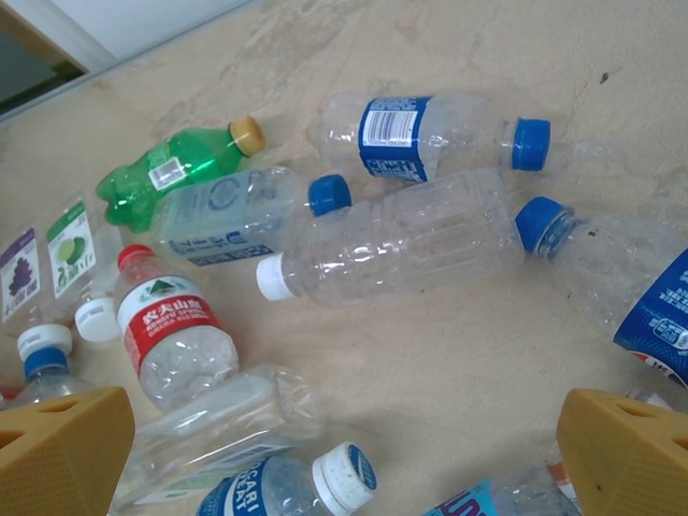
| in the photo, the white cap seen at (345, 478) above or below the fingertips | below |
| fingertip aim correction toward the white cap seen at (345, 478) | 0 cm right, 12 cm down |
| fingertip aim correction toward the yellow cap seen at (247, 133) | 8 cm left, 0 cm up |
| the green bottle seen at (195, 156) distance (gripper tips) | 31 cm |
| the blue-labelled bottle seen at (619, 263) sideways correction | 12 cm right |
